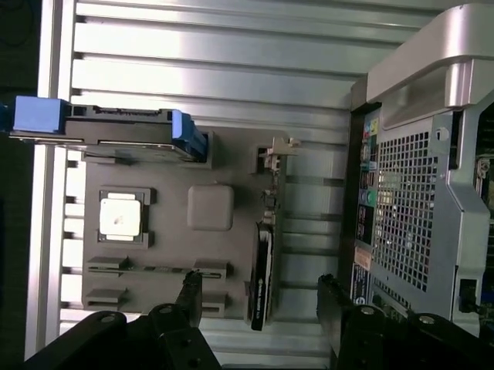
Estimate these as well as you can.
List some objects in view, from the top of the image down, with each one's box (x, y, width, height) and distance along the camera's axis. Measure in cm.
- silver computer case: [367, 5, 127, 330]; 20.6 cm
- black solid state drive: [249, 223, 24, 108]; 26.2 cm

